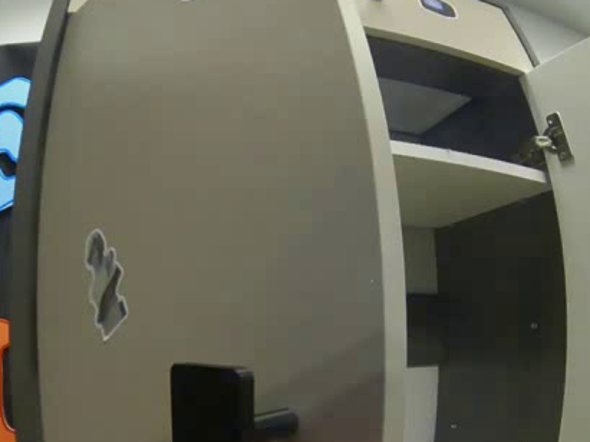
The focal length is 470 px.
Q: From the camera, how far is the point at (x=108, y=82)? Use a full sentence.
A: The scene depth at the point at (x=108, y=82) is 24.6 cm.
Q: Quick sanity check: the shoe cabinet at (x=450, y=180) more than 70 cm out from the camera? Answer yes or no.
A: No
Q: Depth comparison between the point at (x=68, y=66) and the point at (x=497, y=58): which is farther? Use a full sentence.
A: Of the point at (x=68, y=66) and the point at (x=497, y=58), the camera is farther from the point at (x=497, y=58).
